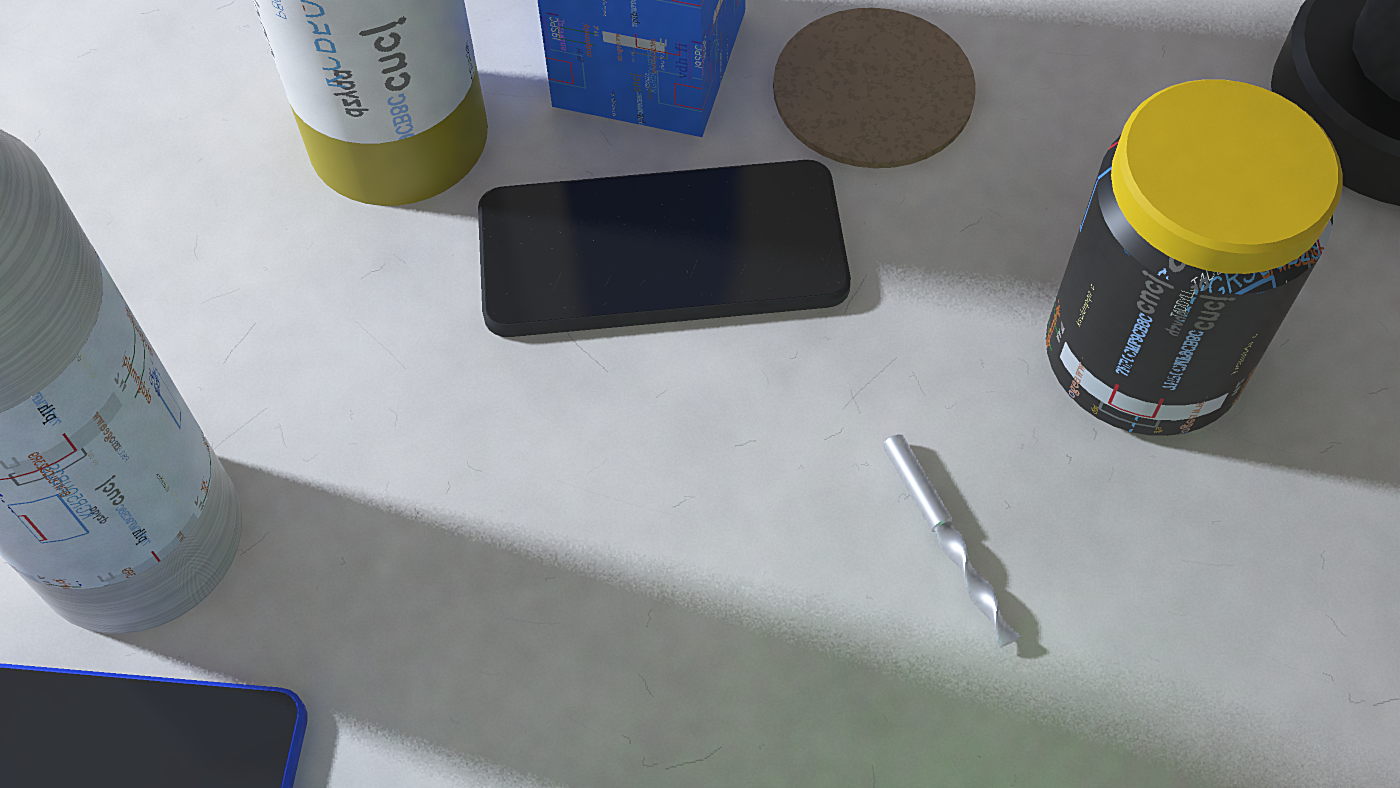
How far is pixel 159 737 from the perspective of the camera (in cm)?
52.2

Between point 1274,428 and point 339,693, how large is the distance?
35.3cm

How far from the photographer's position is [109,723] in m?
0.52

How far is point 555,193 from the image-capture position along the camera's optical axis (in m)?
0.63

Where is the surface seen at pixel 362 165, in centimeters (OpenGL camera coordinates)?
(-13.3, 9.0, -61.9)

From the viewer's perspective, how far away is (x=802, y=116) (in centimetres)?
65.8

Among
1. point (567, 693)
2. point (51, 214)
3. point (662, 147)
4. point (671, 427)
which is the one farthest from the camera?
point (662, 147)

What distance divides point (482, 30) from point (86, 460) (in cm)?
30.4

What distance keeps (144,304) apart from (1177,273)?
0.39 meters

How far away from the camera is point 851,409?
591mm

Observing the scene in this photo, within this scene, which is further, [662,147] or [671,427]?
[662,147]

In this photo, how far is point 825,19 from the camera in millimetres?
685

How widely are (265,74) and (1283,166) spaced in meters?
0.42

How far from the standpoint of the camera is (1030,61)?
0.68m

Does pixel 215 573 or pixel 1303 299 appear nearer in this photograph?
pixel 215 573

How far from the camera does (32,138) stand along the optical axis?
66.1 centimetres

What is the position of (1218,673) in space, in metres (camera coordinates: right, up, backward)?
(0.178, -0.096, -0.538)
